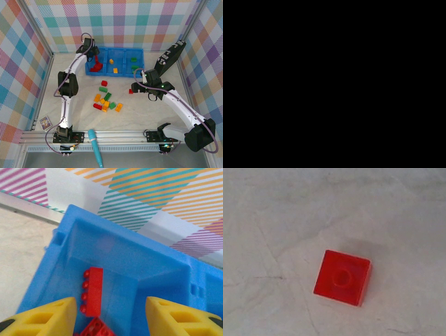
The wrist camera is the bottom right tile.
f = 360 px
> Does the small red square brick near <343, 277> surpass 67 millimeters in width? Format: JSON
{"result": false}
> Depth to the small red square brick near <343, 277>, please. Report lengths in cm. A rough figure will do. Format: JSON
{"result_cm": 25}
